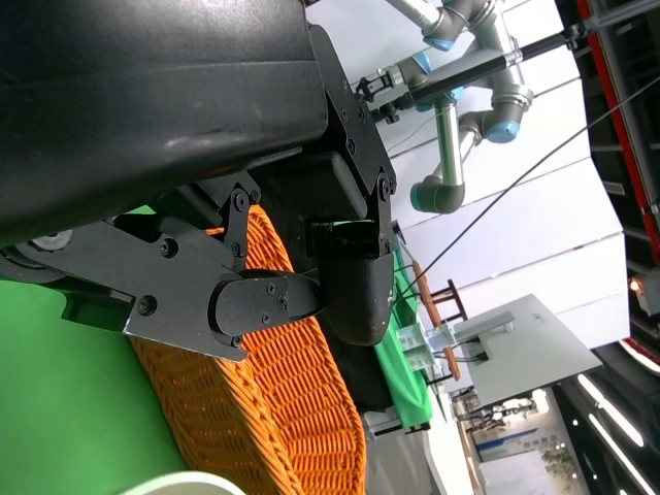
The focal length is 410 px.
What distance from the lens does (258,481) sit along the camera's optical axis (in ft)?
0.887

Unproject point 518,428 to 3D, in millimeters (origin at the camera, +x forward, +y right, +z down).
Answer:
(4486, 2025, 2014)

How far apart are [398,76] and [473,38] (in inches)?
16.21

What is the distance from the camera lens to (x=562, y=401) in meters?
4.507

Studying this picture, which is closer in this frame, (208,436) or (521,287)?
(208,436)

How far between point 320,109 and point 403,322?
41.54 inches

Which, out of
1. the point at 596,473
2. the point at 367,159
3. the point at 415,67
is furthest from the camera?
the point at 596,473

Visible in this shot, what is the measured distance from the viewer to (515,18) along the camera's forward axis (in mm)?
1619

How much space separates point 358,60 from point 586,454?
485.0 centimetres

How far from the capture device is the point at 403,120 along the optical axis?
1799mm

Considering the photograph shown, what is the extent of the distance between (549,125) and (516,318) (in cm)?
90.1

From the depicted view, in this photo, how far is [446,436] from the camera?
4.046 feet

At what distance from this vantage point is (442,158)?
1.401m

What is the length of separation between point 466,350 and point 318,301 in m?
1.406

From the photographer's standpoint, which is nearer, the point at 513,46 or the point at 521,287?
the point at 513,46

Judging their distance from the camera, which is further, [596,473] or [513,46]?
[596,473]

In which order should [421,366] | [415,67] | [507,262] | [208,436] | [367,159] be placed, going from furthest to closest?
1. [507,262]
2. [415,67]
3. [421,366]
4. [208,436]
5. [367,159]

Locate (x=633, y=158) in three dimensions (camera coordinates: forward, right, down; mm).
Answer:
(3246, 2408, -731)

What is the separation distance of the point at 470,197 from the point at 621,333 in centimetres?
110.3

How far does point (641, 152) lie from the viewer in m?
3.196

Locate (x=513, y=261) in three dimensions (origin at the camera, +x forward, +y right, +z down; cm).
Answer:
(189.5, 82.6, 6.1)

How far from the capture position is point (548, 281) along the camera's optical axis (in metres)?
1.920

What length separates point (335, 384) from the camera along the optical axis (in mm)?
442
